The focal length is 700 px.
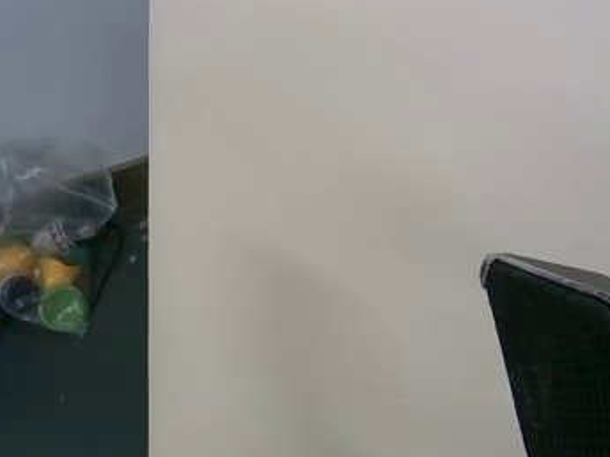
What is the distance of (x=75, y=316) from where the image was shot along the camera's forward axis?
91.6 cm

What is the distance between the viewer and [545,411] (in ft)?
0.284

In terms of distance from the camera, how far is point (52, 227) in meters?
0.921

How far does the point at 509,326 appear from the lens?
3.81 inches
